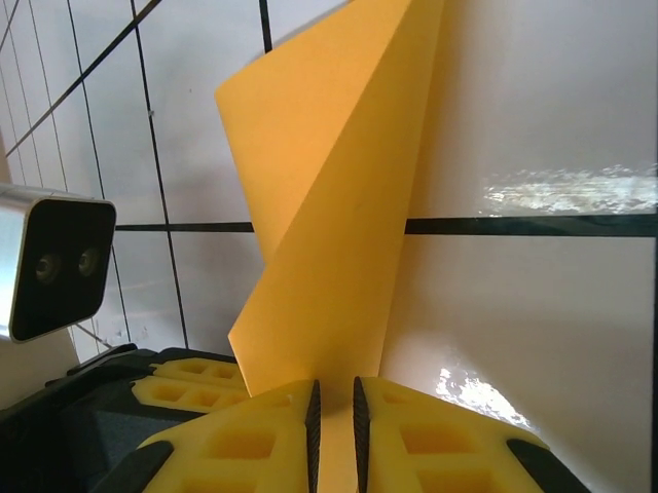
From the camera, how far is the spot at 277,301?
10.2 centimeters

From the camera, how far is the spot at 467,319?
9.6 centimeters

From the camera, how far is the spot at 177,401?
12.2 centimeters

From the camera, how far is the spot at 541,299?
8.3 centimeters

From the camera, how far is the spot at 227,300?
17.8 centimeters

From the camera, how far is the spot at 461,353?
9.9 centimeters

